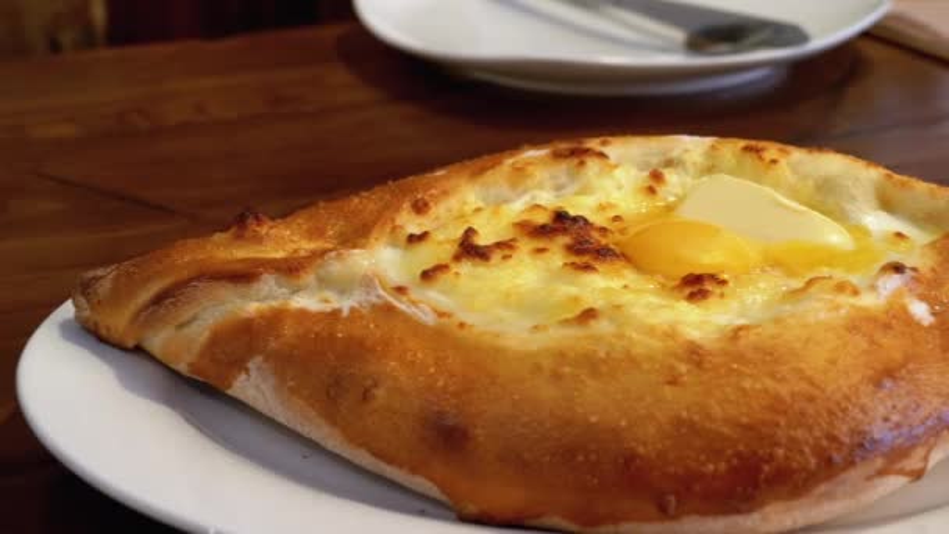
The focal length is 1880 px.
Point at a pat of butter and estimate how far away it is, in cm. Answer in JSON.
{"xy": [759, 213], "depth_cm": 50.9}
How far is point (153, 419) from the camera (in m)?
0.472
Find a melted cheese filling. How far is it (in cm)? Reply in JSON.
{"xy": [626, 256], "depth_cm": 49.9}
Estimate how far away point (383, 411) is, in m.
0.457
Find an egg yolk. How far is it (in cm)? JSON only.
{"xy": [734, 250], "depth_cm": 49.3}
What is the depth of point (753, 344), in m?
0.454
